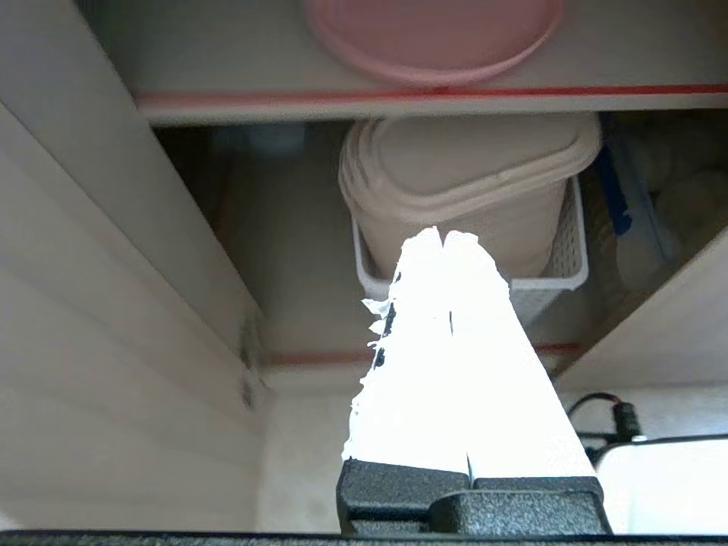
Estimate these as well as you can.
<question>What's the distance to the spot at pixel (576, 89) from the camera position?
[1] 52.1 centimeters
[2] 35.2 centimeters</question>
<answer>2</answer>
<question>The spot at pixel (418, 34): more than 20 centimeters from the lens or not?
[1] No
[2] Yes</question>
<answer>2</answer>
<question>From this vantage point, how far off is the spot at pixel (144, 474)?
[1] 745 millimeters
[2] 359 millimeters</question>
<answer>2</answer>
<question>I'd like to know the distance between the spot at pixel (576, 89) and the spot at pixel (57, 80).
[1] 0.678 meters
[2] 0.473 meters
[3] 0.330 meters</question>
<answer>3</answer>
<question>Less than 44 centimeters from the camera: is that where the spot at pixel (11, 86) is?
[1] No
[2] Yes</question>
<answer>2</answer>
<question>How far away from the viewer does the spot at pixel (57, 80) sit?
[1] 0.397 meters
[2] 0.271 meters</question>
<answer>2</answer>
